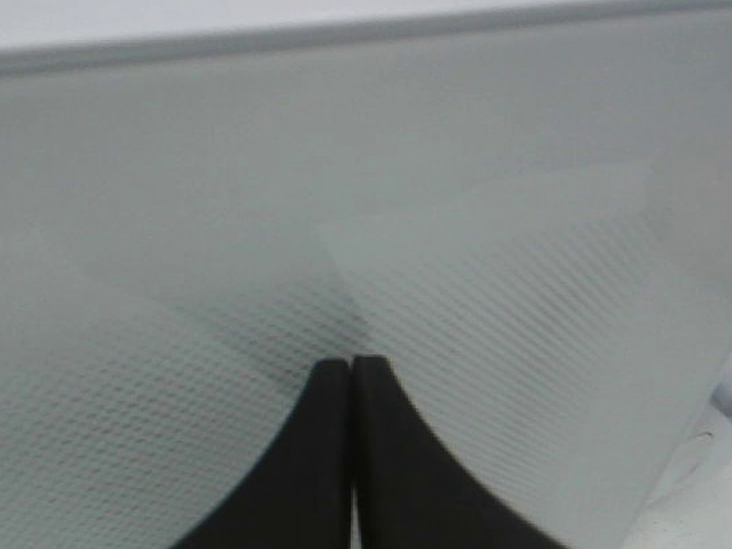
what depth is the spot at pixel (294, 529) at
No need to be exact. 7 cm
Can you tell how far the spot at pixel (99, 300) is from the camera? No need to be exact. 10 cm
Find the real distance, not the image one, between the spot at pixel (247, 485) and the spot at pixel (172, 119). No need to be exact. 5 cm
How far is the spot at pixel (247, 485) from me, looking through this camera? No need to be exact. 8 cm
From the camera, how far is the spot at pixel (172, 119)? No need to be exact. 9 cm
Find the distance between the spot at pixel (256, 496) and the spot at pixel (294, 529). No need to be exact. 1 cm
